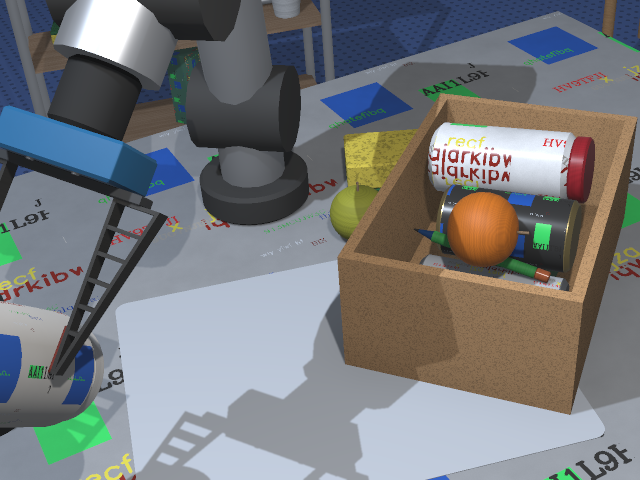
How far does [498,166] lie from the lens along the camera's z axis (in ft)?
3.000

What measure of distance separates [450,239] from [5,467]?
1.368 ft

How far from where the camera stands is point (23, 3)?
6.727 feet

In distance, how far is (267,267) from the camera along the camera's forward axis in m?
1.016

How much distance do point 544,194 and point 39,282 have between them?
0.514 metres

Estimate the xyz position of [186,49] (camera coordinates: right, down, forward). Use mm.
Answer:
(-279, -399, 2076)

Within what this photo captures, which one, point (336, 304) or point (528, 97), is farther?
point (528, 97)

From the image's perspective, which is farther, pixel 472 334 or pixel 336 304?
pixel 336 304

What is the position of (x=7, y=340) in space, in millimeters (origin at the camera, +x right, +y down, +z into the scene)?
(-177, 57, 561)

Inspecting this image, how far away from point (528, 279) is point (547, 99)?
0.452m

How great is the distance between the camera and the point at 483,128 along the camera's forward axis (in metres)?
0.937

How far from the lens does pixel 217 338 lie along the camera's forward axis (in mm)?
930

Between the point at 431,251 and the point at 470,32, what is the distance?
80.47 inches

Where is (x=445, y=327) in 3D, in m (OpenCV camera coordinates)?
(0.104, 0.072, 0.819)

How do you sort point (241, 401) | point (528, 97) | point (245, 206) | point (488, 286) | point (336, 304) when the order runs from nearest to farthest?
point (488, 286)
point (241, 401)
point (336, 304)
point (245, 206)
point (528, 97)

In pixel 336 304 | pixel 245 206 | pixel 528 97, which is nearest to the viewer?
pixel 336 304

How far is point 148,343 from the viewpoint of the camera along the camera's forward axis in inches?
36.65

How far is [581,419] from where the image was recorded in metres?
0.816

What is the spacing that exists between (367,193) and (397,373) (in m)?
0.220

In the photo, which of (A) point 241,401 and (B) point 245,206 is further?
(B) point 245,206

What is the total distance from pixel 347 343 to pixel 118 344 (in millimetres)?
222

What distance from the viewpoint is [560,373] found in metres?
0.800

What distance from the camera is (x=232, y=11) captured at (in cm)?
64.7
